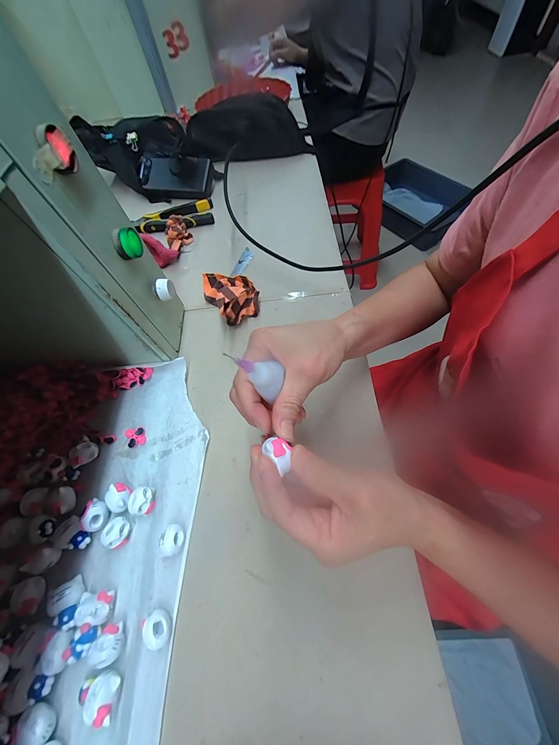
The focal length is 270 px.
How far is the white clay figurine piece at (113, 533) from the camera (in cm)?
25.5
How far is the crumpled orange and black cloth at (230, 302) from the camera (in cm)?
40.1
